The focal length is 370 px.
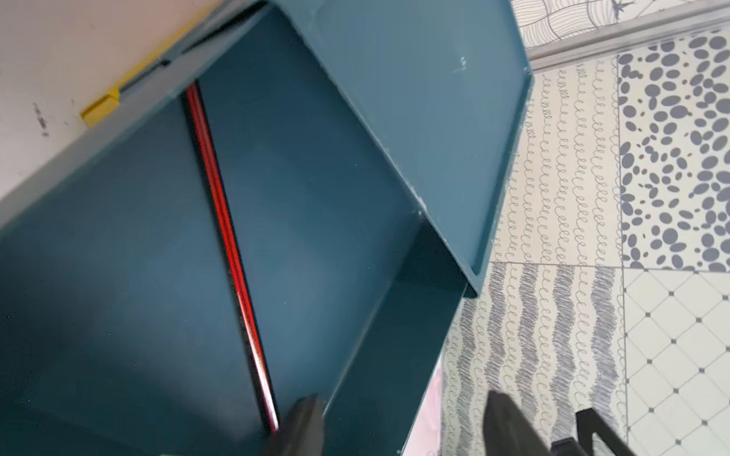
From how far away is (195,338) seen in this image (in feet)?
0.584

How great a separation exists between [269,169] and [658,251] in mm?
547

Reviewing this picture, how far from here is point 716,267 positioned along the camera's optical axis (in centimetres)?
43.8

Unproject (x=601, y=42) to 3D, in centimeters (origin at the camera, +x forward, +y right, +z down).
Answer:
(54.4, 38.0, -28.0)

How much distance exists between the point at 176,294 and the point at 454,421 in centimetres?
63.4

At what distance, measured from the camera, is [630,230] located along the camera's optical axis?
51.0cm

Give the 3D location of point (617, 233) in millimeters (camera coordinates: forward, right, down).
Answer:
(521, 382, 8)

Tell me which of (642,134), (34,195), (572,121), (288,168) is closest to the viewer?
(34,195)

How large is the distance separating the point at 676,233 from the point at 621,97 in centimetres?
21.4

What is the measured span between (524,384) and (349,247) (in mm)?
502

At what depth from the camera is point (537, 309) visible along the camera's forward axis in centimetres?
59.2

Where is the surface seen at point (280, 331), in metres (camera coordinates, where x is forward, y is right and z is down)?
(0.208, -0.044, 0.051)

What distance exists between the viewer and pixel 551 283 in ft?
1.909

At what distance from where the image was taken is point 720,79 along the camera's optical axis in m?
0.455

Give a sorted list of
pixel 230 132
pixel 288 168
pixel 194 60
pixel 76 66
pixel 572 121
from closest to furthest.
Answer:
pixel 194 60, pixel 230 132, pixel 288 168, pixel 76 66, pixel 572 121

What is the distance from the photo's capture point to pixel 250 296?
195 mm

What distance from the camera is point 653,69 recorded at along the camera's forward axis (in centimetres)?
51.2

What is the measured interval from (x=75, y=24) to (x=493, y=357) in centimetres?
65.6

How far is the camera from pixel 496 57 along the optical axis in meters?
0.253

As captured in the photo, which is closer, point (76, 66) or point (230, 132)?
point (230, 132)

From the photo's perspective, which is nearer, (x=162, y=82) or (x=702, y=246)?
(x=162, y=82)

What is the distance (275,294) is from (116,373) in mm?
71

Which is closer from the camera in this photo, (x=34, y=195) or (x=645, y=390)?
(x=34, y=195)
